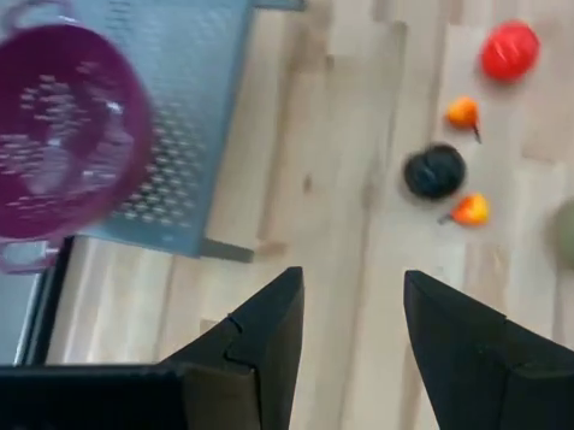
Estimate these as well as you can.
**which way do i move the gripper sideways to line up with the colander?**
Left.

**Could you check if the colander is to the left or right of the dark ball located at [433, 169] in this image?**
Left.

